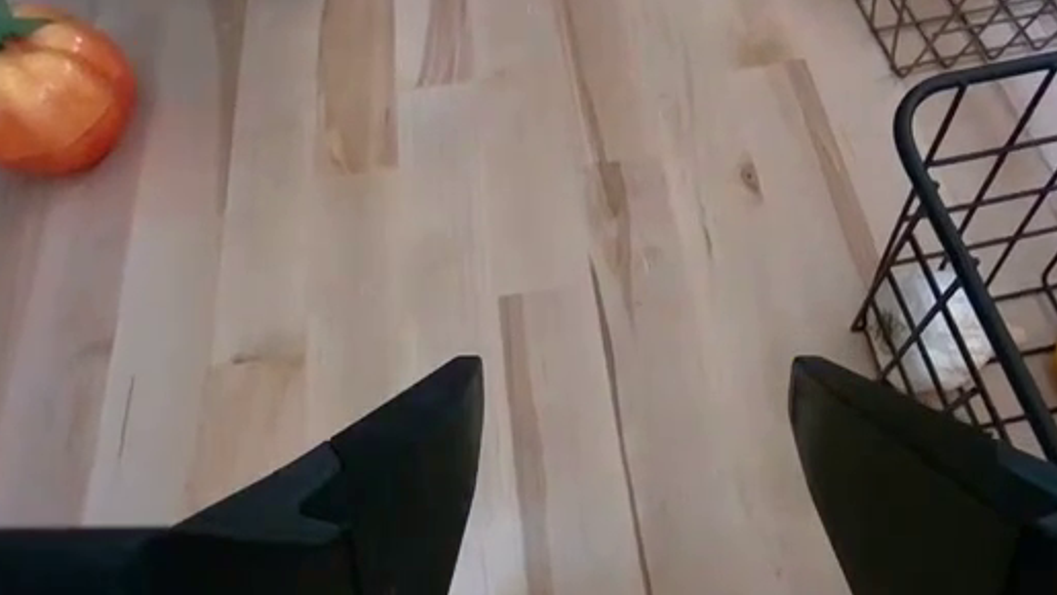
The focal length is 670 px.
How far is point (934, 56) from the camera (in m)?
0.356
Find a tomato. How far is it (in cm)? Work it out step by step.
Position in the image: (33, 70)
Edges: (9, 169), (54, 12)
Size in pixels = √((54 − 9)² + (169 − 12)²) = 163 px
True size ≈ 7.8 cm
Distance from the camera = focal length × true size ÷ size in pixels = 670 × 7.8 ÷ 163 = 32.1 cm
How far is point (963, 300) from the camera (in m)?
0.296
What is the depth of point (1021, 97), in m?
0.343
